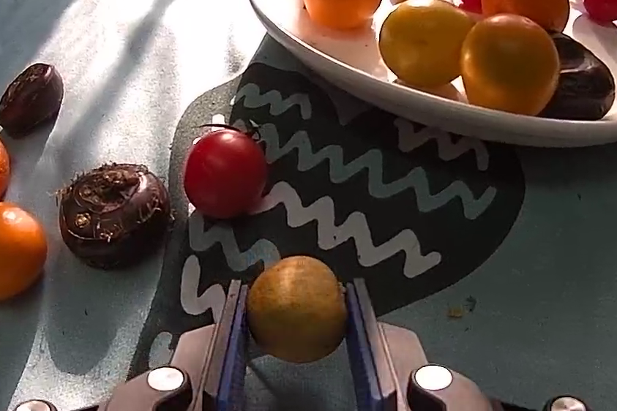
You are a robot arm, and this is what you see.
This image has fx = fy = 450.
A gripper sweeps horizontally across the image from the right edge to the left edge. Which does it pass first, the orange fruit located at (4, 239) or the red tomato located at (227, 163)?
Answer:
the red tomato
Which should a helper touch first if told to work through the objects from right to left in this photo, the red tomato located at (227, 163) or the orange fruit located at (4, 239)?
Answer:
the red tomato
